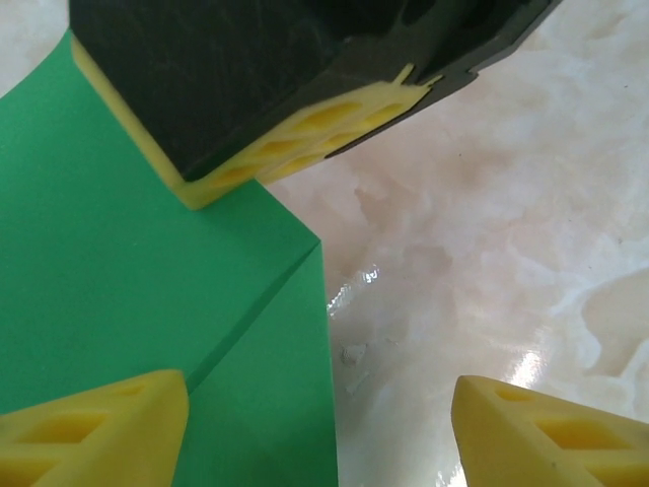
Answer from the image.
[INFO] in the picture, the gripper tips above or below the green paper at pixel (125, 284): below
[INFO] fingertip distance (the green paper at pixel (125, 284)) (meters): 0.06
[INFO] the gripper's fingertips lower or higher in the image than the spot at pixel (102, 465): higher
